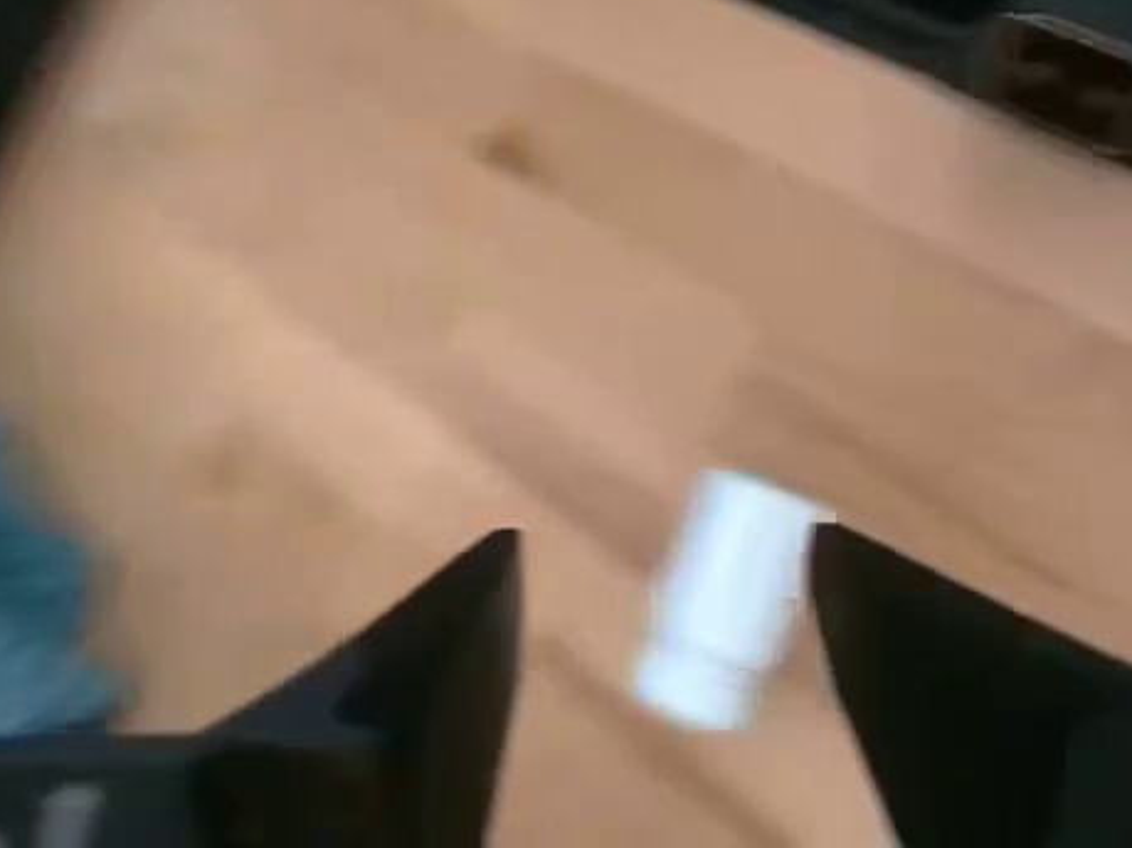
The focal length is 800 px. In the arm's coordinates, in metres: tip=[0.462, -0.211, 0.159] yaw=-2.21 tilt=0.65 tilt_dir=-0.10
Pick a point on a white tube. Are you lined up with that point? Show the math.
White tube: pixel (728, 595)
Going straight down, the gripper lands at: (803, 560)
Offset right in the picture ≈ -0.021 m
Offset up in the picture ≈ -0.011 m
Picture right, in the arm's axes = (cos(yaw), sin(yaw)) = (cos(-2.21), sin(-2.21)) = (-0.597, -0.803)
Picture up, in the arm's axes = (-sin(yaw), cos(yaw)) = (0.803, -0.597)
Move = offset right × picture right + offset up × picture up = -0.021 × (-0.597, -0.803) + (-0.011) × (0.803, -0.597) = (0.004, 0.023) m
Target = tip + move = (0.462, -0.211) + (0.004, 0.023) = (0.466, -0.188) m
Distance to move = √(0.004² + 0.023²) = 0.023 m
Lined up (within 0.02 m)? 0.023 ≥ 0.02, so no
